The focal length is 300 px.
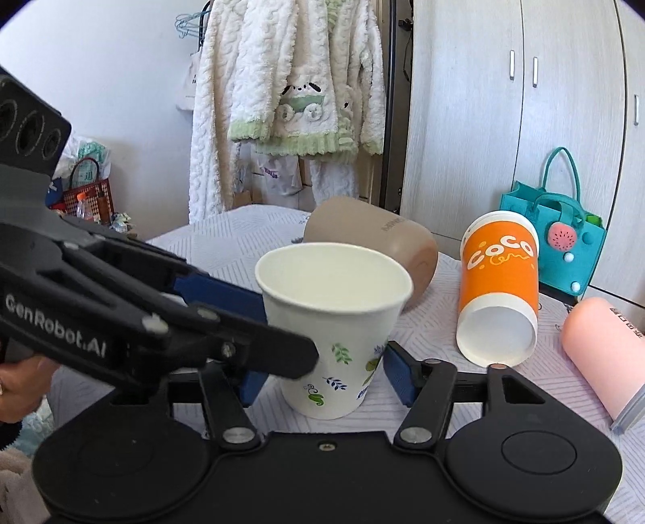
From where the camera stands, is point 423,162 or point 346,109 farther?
point 423,162

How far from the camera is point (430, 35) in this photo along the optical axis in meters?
0.636

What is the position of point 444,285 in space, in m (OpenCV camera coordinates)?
(0.119, 0.003, 0.284)

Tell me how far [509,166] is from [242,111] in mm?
742

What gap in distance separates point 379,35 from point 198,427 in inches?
40.41

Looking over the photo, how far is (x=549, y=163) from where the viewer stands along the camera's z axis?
595 mm

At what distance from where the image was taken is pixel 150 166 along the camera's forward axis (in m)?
1.112

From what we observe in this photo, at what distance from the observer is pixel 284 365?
0.098 metres

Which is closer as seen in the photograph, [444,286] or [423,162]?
[444,286]

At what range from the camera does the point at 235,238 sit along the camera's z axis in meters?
0.358

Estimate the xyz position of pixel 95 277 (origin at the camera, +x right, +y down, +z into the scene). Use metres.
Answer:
(-0.070, -0.001, 0.072)

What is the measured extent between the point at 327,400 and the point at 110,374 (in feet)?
0.346

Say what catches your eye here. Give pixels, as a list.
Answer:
- beige cup [374, 241]
- pink bottle [604, 355]

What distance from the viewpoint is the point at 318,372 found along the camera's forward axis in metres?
0.128

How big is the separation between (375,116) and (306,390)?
88.5 centimetres

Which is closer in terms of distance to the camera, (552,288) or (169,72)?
(552,288)

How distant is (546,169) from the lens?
613 mm

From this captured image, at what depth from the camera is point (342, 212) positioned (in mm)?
248
